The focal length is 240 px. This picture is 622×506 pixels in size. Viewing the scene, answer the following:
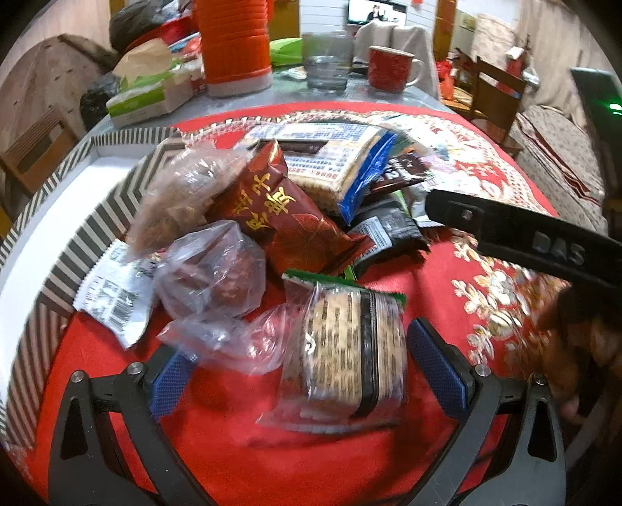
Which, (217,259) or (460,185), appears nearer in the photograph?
(217,259)

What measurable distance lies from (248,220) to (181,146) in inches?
5.97

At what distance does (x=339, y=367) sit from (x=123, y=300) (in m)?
0.119

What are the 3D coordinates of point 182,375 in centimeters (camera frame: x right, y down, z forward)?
(-5.0, 4.8, 7.8)

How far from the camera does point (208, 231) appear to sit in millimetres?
92

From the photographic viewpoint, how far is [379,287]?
0.425ft

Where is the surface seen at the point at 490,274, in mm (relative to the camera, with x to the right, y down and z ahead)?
(129, 15, 132)

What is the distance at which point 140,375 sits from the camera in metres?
0.060

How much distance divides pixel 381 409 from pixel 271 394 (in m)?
0.050

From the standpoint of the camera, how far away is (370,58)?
32.5 cm

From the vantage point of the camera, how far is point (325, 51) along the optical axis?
276 millimetres

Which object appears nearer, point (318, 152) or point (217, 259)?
point (217, 259)

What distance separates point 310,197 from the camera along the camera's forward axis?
0.111 m

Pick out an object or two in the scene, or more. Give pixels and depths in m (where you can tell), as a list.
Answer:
- red cloth (388,288)
- crumpled clear bag (229,343)
- white wrapper (112,288): 0.106 m
- striped tray (89,230)
- blue-edged cracker pack (334,160): 0.114 m
- dark-red pouch (283,218): 0.099 m

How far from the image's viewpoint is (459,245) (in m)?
0.147

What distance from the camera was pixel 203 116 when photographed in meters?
0.296

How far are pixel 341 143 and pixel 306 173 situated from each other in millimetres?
28

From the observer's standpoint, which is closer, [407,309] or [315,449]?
[315,449]
